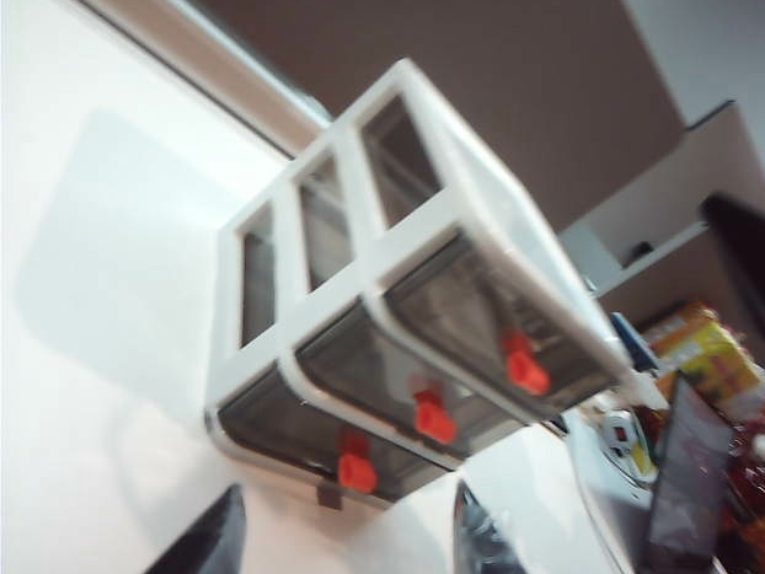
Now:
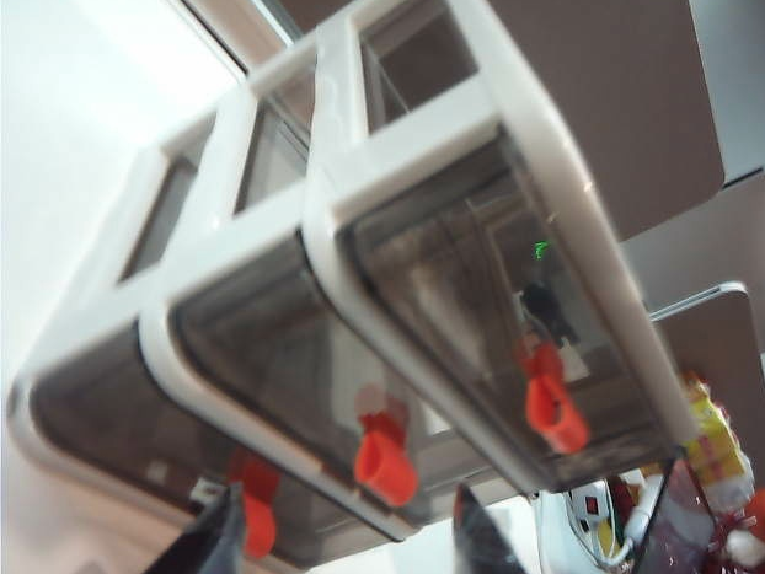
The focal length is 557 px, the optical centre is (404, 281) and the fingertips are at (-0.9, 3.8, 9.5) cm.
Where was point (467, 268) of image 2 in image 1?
[461, 300]
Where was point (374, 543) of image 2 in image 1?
[437, 475]
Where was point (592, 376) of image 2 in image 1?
[549, 347]
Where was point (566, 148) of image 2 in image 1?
[494, 233]
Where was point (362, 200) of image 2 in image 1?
[393, 275]
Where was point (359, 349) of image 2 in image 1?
[405, 356]
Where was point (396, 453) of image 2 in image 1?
[440, 413]
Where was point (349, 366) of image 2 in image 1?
[399, 366]
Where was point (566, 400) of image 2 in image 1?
[532, 364]
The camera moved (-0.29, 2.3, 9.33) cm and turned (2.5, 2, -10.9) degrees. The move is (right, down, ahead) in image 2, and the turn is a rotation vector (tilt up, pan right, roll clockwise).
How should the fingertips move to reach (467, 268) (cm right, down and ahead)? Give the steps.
In image 1: (461, 300)
Lens distortion: small
With the camera's turn undone = (461, 300) rotated by (-2.5, -2, 10.9) degrees = (435, 333)
Disparity in y = 333 - 268 = 65 px
Pixels from centre = 333 - 281 = 52 px
Depth = (focal length · move down - pixels from centre · move ahead) / disparity = (557 · 2.3 - 52 · 9.33) / 65 = (1281.1 - 485.16) / 65 = 795.94 / 65 = 12.2 cm
Right of the camera = (x - centre x) · depth / focal length = (467 - 404) · 12.2 / 557 = 1.4 cm
Down from the camera = (y - centre y) · depth / focal length = (268 - 281) · 12.2 / 557 = -0.3 cm
Offset = (right, down, depth) - fingertips = (1.4, -0.3, 12.2) - (-0.9, 3.8, 9.5) = (2.3, -4.1, 2.7) cm
Would closing now pinch that exact spot? no
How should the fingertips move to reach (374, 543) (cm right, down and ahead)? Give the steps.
In image 1: (437, 475)
Lens distortion: small
With the camera's turn undone = (437, 475) rotated by (-2.5, -2, 10.9) degrees = (378, 503)
Disparity in y = 503 - 543 = -40 px
Pixels from centre = 503 - 281 = 222 px
Depth = (focal length · move down - pixels from centre · move ahead) / disparity = (557 · 2.3 - 222 · 9.33) / (-40) = (1281.1 - 2071.26) / (-40) = -790.16 / (-40) = 19.8 cm
Right of the camera = (x - centre x) · depth / focal length = (374 - 404) · 19.8 / 557 = -1.1 cm
Down from the camera = (y - centre y) · depth / focal length = (543 - 281) · 19.8 / 557 = 9.3 cm
Offset = (right, down, depth) - fingertips = (-1.1, 9.3, 19.8) - (-0.9, 3.8, 9.5) = (-0.2, 5.5, 10.3) cm
Would closing now pinch that exact spot? no
